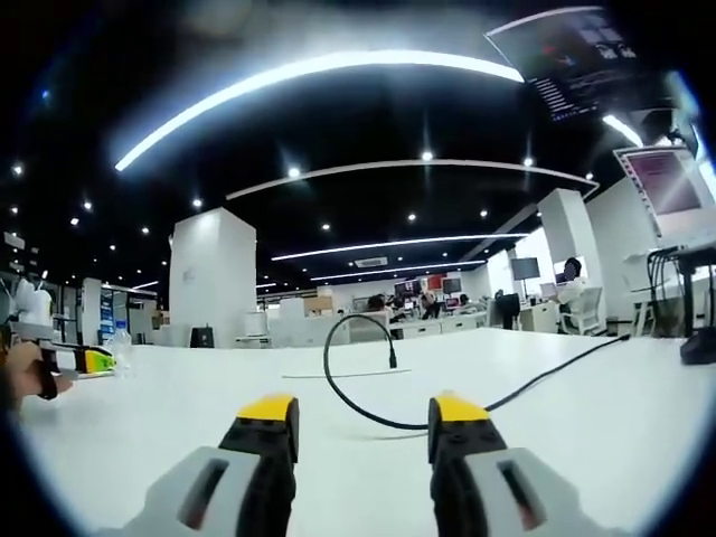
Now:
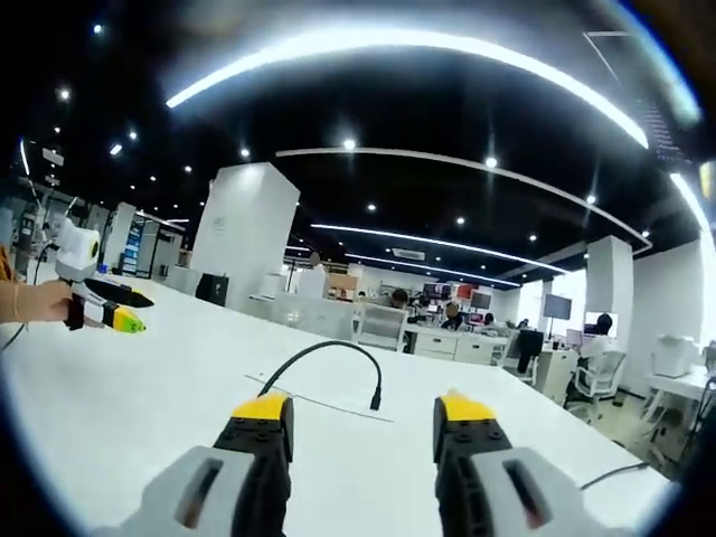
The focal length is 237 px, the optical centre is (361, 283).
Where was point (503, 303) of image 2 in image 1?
[474, 282]
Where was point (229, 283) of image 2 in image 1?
[214, 332]
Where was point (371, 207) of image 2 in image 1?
[325, 227]
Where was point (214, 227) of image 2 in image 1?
[184, 281]
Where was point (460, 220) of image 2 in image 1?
[411, 217]
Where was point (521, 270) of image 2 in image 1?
[482, 246]
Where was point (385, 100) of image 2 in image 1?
[318, 123]
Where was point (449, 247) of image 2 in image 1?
[407, 245]
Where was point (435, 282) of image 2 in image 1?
[404, 281]
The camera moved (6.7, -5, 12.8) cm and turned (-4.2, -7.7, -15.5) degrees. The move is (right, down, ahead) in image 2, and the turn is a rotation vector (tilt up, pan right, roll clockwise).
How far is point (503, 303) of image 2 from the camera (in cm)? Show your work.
In image 1: (474, 282)
Lens distortion: too large to triangulate
Depth ≈ 495.1 cm
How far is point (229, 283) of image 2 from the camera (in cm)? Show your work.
In image 1: (214, 332)
Lens distortion: too large to triangulate
Depth ≈ 257.8 cm
